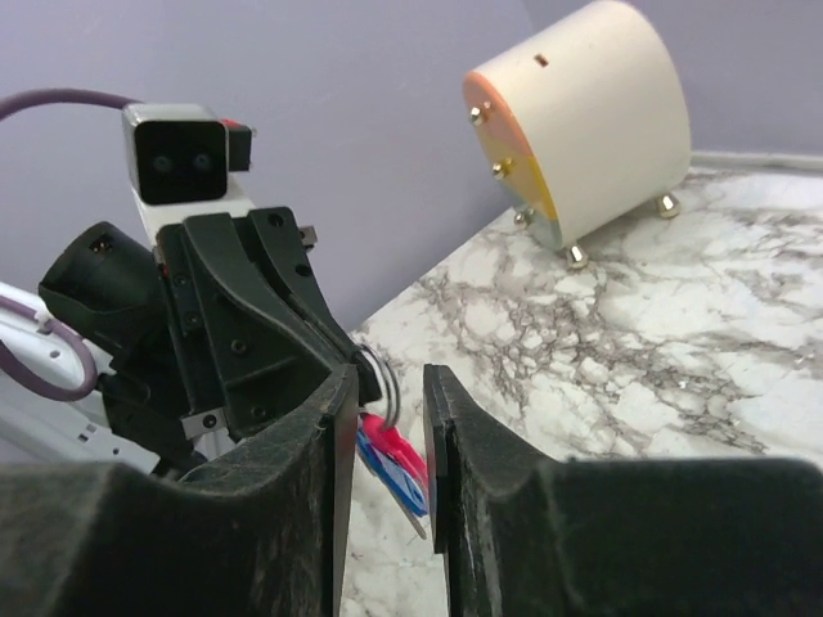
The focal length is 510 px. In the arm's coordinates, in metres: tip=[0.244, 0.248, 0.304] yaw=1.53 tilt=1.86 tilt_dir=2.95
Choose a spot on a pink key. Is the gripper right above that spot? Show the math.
Pink key: at (401, 446)
Spot straight below the gripper: below the image
Gap right in the image ≈ -0.010 m
Gap up in the image ≈ -0.002 m
Image right, in the arm's axes = (cos(yaw), sin(yaw)) = (cos(1.53), sin(1.53)) = (0.041, 0.999)
Image up, in the arm's axes = (-sin(yaw), cos(yaw)) = (-0.999, 0.041)
Move = gap right × image right + gap up × image up = -0.010 × (0.041, 0.999) + (-0.002) × (-0.999, 0.041) = (0.002, -0.010) m
Target = tip + move = (0.244, 0.248) + (0.002, -0.010) = (0.246, 0.238) m
Distance to move = √(0.002² + (-0.010)²) = 0.010 m
Lined up (within 0.02 m)? 0.010 < 0.02, so yes
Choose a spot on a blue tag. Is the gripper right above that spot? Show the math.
Blue tag: at (388, 471)
Spot straight below the gripper: below the image
Gap right in the image ≈ -0.020 m
Gap up in the image ≈ -0.002 m
Image right, in the arm's axes = (cos(yaw), sin(yaw)) = (cos(1.53), sin(1.53)) = (0.041, 0.999)
Image up, in the arm's axes = (-sin(yaw), cos(yaw)) = (-0.999, 0.041)
Move = gap right × image right + gap up × image up = -0.020 × (0.041, 0.999) + (-0.002) × (-0.999, 0.041) = (0.001, -0.020) m
Target = tip + move = (0.244, 0.248) + (0.001, -0.020) = (0.245, 0.228) m
Distance to move = √(0.001² + (-0.020)²) = 0.02002 m
Lined up (within 0.02 m)? 0.02002 ≥ 0.02, so no
